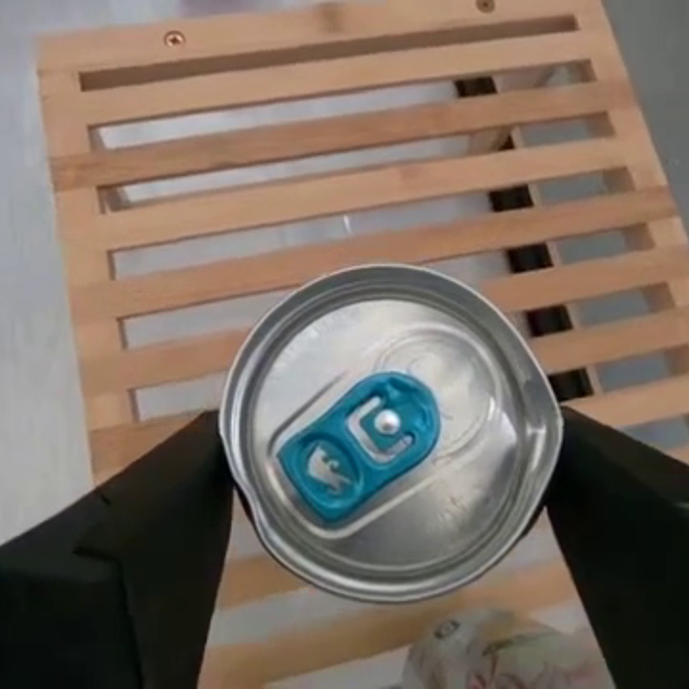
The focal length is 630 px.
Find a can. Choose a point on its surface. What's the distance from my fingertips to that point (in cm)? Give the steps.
Where the fingertips would meet: at (387, 451), depth ≈ 10.9 cm
Can: at (391, 420), depth ≈ 9.4 cm
Ahead = object depth − fingertip depth = 9.4 − 10.9 = -1.5 cm
Right of the fingertips ≈ -0.1 cm
Down from the fingertips ≈ -0.7 cm
Straight-line distance = √(ahead² + right² + down²) = √((-1.5)² + (-0.1)² + (-0.7)²) = 1.7 cm
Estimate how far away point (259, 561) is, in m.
0.218
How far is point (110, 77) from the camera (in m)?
0.258
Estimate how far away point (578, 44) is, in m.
0.284
